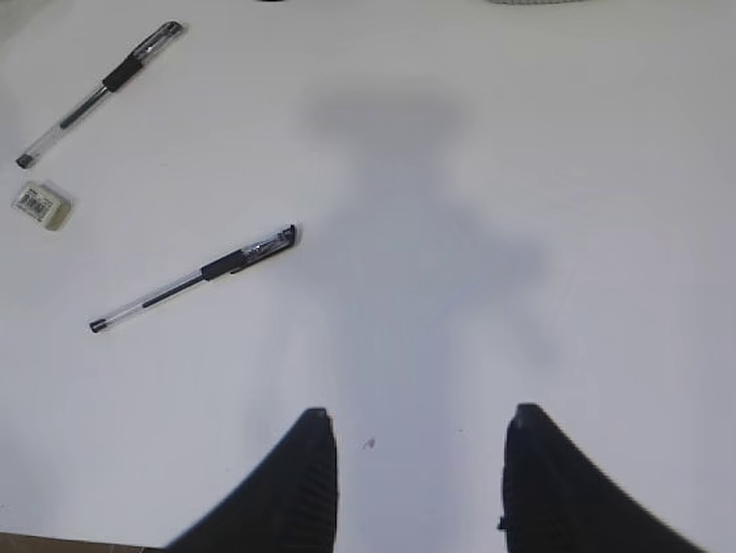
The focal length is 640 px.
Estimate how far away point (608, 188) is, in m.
0.409
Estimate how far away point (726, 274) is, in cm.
39.1
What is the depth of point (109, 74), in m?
0.470
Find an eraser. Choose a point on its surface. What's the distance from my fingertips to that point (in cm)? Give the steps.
Where the fingertips would meet: pixel (414, 424), depth ≈ 12.1 cm
Eraser: pixel (41, 205), depth ≈ 44.5 cm
Forward = object depth − fingertip depth = 44.5 − 12.1 = 32.4 cm
Right of the fingertips ≈ -26.0 cm
Down from the fingertips ≈ -8.3 cm
Total distance = √(forward² + right² + down²) = √(32.4² + (-26.0)² + (-8.3)²) = 42.4 cm
